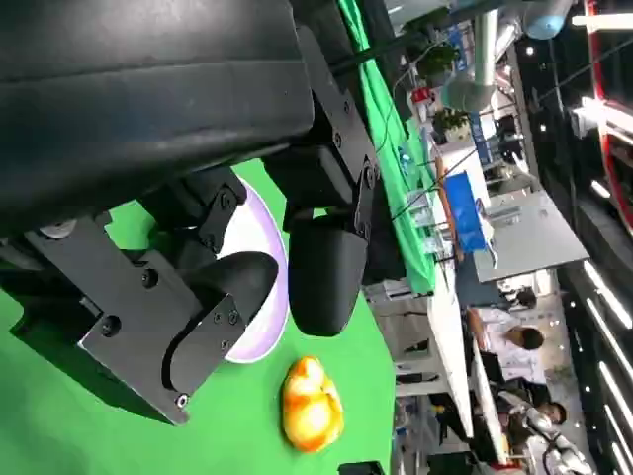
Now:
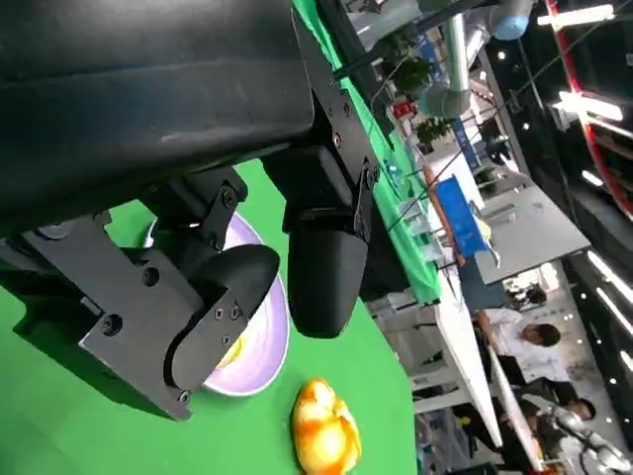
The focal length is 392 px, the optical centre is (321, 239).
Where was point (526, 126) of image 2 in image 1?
[543, 127]
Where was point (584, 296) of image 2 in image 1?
[573, 304]
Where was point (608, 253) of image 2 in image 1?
[604, 266]
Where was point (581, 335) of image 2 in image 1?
[563, 342]
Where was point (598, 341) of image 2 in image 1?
[580, 350]
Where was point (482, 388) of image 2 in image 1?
[461, 381]
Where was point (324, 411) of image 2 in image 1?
[313, 387]
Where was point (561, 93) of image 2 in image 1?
[584, 99]
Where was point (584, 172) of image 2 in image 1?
[593, 183]
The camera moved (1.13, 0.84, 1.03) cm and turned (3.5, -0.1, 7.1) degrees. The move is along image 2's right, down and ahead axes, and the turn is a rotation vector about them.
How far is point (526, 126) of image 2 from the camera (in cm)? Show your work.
Match in image 1: (543, 127)
Lens distortion: small
Corrected for the turn = (543, 127) rotated by (-3.5, 0.1, -7.1) degrees = (526, 126)
Disparity in x = 526 − 526 = 0 px, too small to triangulate
Depth by eye ≈ 467.9 cm
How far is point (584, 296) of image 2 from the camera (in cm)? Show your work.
Match in image 1: (573, 304)
Lens distortion: small
Corrected for the turn = (573, 304) rotated by (-3.5, 0.1, -7.1) degrees = (584, 297)
Disparity in y = 297 − 296 = 1 px, too small to triangulate
Depth by eye ≈ 411.3 cm
